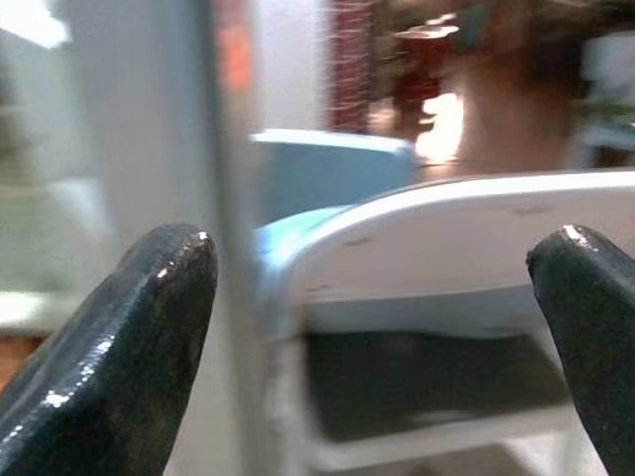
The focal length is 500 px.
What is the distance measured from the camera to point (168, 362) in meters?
0.08

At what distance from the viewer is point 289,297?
0.48 meters

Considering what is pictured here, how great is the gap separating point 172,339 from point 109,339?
0.049ft

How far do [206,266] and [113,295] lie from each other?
0.03 m

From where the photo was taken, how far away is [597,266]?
7.9cm

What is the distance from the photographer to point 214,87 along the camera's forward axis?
0.39 metres

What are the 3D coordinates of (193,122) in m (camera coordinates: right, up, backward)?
(-0.101, 0.095, -0.407)

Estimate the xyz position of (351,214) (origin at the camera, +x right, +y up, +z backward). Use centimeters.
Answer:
(2.8, 1.9, -39.4)

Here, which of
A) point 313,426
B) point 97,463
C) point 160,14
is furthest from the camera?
point 313,426

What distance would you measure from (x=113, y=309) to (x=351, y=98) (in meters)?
1.08

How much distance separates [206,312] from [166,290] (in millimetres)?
21

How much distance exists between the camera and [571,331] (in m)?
0.09

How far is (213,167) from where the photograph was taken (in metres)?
0.42

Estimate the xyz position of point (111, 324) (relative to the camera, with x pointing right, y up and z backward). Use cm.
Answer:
(-2.7, -1.1, -6.6)

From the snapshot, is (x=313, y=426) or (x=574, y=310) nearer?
(x=574, y=310)

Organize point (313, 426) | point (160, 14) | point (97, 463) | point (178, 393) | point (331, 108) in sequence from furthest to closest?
point (331, 108) → point (313, 426) → point (160, 14) → point (178, 393) → point (97, 463)

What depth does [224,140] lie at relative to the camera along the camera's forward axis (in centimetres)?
41.3

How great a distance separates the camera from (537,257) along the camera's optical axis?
0.325 feet

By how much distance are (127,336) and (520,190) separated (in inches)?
14.60

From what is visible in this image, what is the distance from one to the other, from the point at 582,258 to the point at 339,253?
35.0 cm

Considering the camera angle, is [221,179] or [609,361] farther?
[221,179]

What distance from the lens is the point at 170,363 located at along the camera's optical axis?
7.7 centimetres

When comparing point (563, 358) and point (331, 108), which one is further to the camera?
point (331, 108)
